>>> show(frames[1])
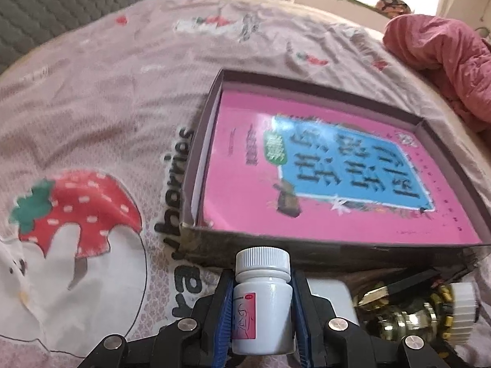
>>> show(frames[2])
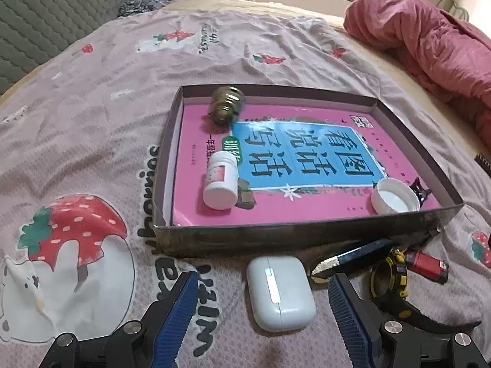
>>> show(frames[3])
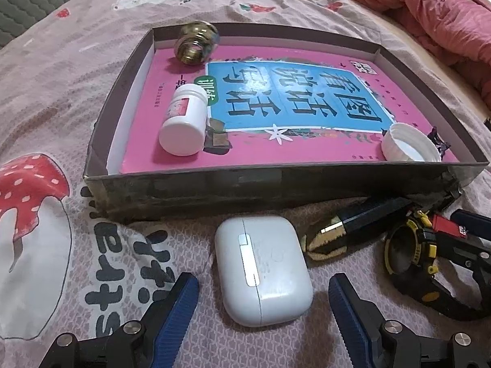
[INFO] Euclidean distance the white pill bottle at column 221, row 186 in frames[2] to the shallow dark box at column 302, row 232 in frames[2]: 6.9 centimetres
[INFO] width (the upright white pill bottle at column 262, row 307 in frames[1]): 2.5 centimetres
